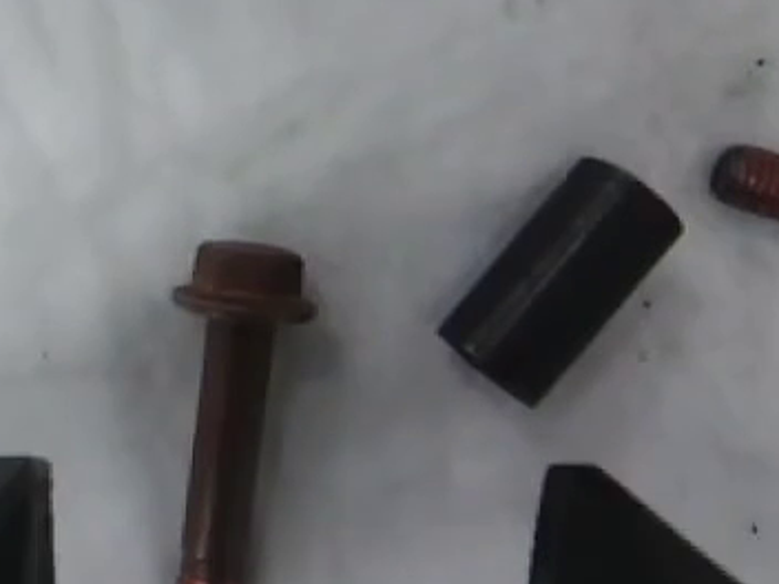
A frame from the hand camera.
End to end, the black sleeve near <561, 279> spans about 3.5 cm.
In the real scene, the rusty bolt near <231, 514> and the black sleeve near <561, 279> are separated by 5.8 cm, point to point.
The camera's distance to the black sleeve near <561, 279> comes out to 15.4 cm.
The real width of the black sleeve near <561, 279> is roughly 1.7 cm.
